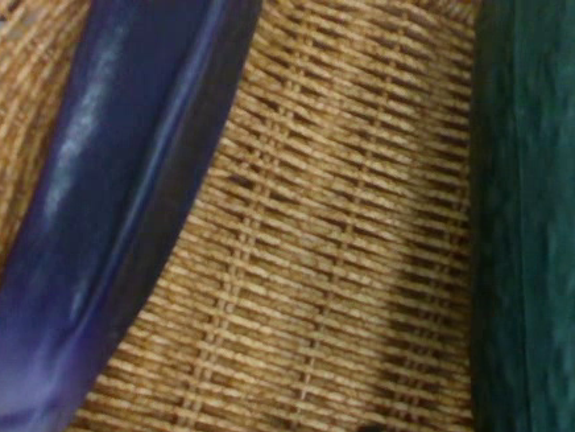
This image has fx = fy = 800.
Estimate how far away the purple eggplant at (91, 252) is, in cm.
20.4
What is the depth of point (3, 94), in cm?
23.1
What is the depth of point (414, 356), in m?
0.239
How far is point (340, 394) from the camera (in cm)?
23.5
